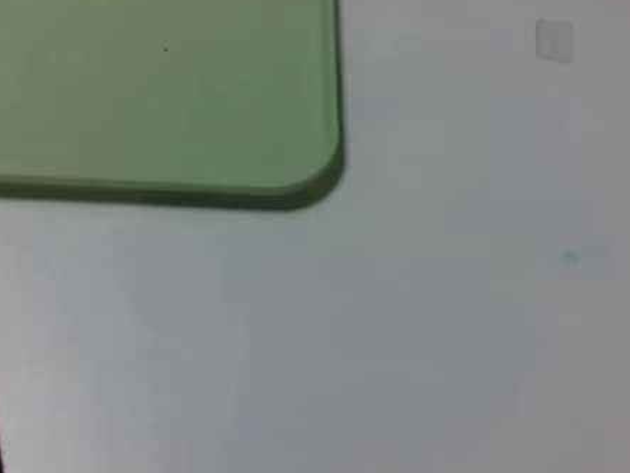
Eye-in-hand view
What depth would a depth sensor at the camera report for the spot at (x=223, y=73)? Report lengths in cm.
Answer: 43.0
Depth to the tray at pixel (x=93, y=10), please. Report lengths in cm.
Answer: 43.8
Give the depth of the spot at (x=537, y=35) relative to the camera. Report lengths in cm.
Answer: 46.3
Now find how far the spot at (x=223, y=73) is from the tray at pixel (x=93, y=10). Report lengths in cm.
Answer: 7.5
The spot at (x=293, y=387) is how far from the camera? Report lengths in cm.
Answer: 35.8
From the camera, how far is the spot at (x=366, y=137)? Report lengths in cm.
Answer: 42.6
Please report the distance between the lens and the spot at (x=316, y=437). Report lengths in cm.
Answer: 34.7
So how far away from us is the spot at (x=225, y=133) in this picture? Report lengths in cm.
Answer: 41.4
